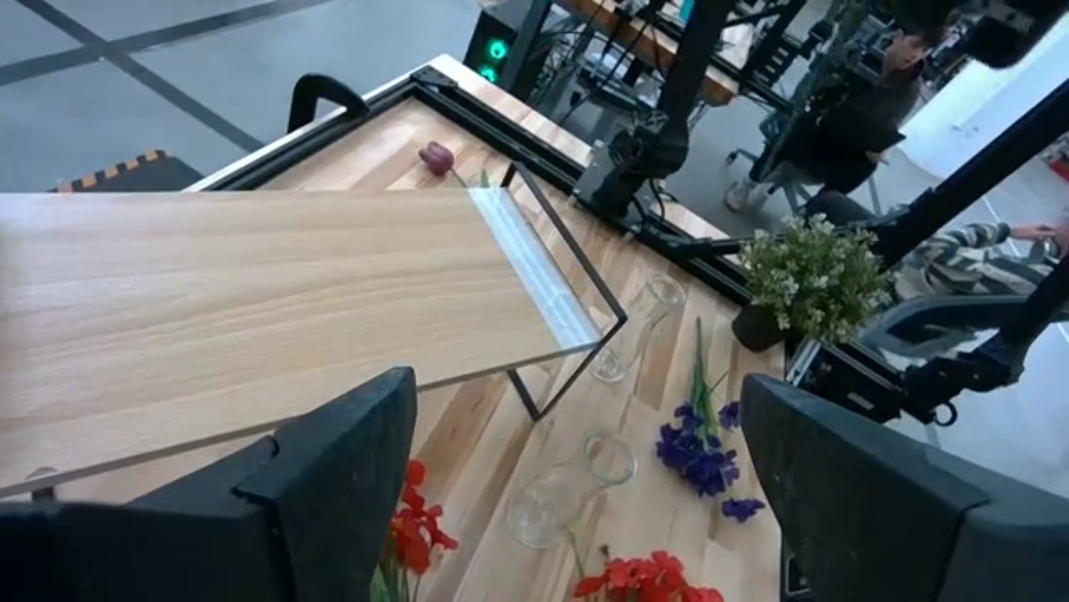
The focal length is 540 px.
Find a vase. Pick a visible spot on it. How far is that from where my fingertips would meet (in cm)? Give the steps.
Where the fingertips would meet: at (588, 400), depth ≈ 11.0 cm
Vase: at (547, 504), depth ≈ 49.2 cm
Forward = object depth - fingertip depth = 49.2 - 11.0 = 38.2 cm
Right of the fingertips ≈ -0.2 cm
Down from the fingertips ≈ 16.2 cm
Total distance = √(forward² + right² + down²) = √(38.2² + (-0.2)² + 16.2²) = 41.5 cm
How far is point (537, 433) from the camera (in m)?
0.563
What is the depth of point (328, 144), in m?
0.698
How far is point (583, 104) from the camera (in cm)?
244.1
